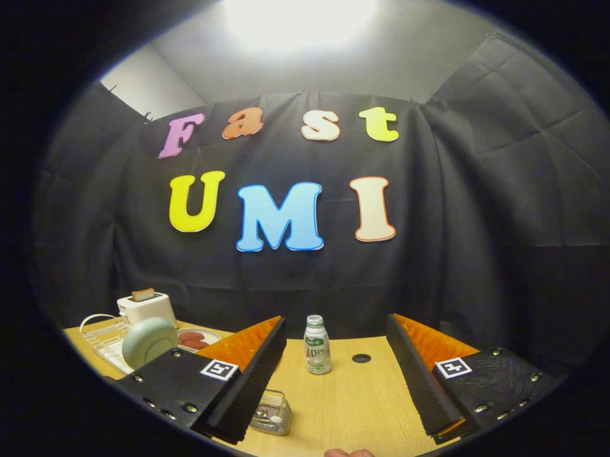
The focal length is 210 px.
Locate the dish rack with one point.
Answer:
[102, 343]

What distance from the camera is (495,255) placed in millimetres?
448

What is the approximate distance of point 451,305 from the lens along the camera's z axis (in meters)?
0.58

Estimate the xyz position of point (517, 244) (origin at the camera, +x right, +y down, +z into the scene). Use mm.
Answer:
(615, 44, 367)

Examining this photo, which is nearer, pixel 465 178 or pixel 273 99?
pixel 465 178

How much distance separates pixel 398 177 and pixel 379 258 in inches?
15.73

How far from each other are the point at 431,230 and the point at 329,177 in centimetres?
47.6

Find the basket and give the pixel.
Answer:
[272, 414]

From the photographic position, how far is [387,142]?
0.84m

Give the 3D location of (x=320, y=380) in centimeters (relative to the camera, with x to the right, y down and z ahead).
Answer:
(1.6, 41.2, 36.6)

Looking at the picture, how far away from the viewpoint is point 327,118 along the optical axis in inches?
34.84

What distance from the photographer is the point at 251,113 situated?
3.014 feet

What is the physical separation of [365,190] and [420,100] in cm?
81.5

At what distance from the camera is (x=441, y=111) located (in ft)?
2.25

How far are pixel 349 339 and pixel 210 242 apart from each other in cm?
68.0

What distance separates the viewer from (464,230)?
58.2 centimetres

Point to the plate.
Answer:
(149, 343)

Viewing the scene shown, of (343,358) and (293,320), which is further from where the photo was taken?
(293,320)

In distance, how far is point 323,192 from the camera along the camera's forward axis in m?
0.81
